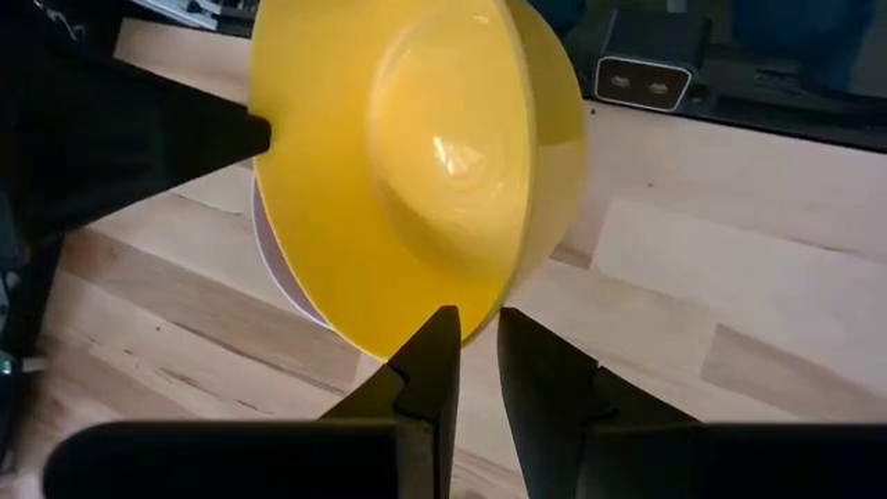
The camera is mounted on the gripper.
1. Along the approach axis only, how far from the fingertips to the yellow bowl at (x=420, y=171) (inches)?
About 2.5 in along the axis.
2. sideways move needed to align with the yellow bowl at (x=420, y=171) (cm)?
Should be 2.0 cm to the left.
